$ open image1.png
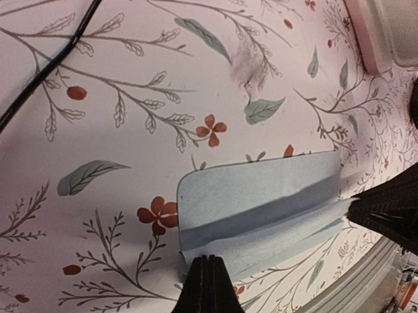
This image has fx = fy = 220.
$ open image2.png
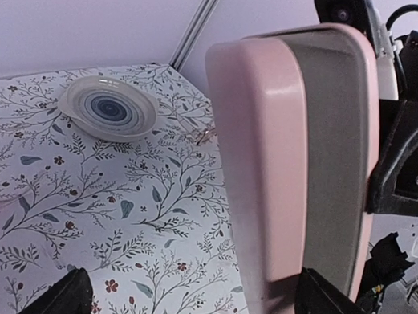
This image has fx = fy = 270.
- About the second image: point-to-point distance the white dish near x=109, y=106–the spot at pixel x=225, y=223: 30.7 cm
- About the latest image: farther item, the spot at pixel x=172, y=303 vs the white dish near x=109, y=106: the white dish near x=109, y=106
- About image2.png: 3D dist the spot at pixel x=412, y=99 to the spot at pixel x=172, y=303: 34.0 cm
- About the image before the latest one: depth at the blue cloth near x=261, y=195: 12.2 cm
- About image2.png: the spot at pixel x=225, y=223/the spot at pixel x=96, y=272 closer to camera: the spot at pixel x=96, y=272
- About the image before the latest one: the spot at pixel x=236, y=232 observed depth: 11.7 cm
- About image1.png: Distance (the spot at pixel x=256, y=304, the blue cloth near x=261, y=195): 8.7 cm
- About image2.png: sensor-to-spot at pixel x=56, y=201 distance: 31.9 cm
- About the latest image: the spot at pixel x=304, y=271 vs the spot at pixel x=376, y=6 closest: the spot at pixel x=304, y=271
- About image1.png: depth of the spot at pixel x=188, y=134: 9.9 cm
